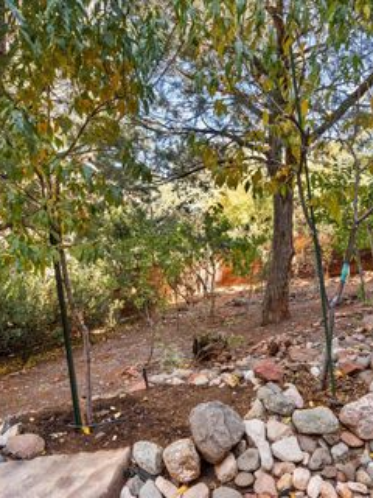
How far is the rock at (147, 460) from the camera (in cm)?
159.6
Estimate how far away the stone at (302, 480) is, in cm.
152.5
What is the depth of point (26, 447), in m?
1.688
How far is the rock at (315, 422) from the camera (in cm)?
166.5
